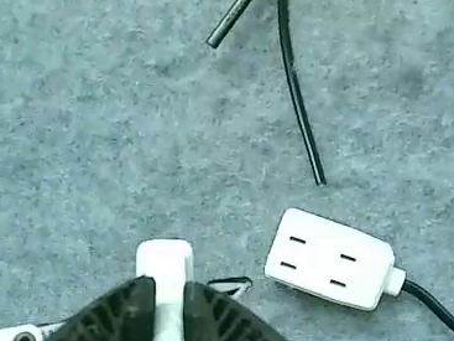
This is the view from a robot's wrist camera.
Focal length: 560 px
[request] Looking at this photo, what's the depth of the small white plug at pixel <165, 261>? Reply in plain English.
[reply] It's 6.0 in away.
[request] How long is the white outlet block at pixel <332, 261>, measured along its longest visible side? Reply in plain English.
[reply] Roughly 2.2 in.
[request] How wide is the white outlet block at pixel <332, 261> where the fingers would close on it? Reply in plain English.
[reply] About 1.2 in, judging by the image.
